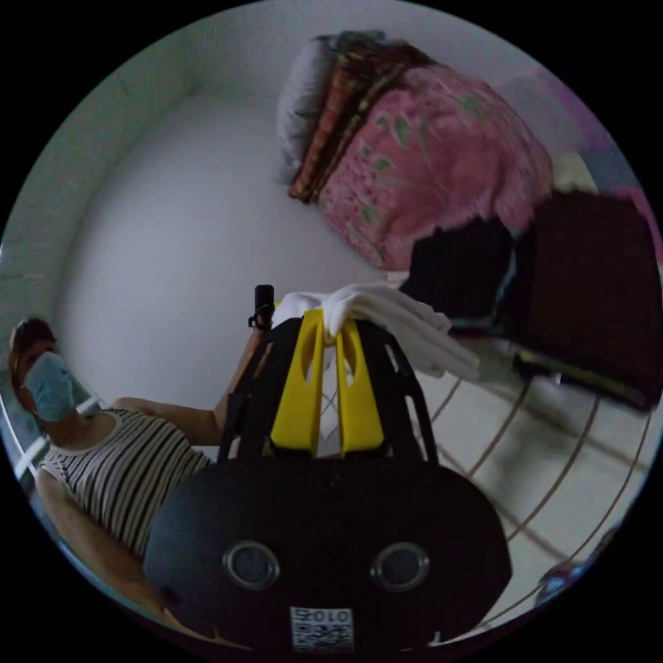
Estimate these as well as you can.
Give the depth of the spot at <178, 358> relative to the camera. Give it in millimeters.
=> 1186 millimeters
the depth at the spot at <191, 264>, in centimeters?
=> 114.5 centimeters
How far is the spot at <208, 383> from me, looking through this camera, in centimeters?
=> 127.3 centimeters
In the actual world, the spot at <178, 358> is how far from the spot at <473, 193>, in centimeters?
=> 193.7 centimeters
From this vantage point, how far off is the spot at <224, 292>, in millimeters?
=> 1243 millimeters
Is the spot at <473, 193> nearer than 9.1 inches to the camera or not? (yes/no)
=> no
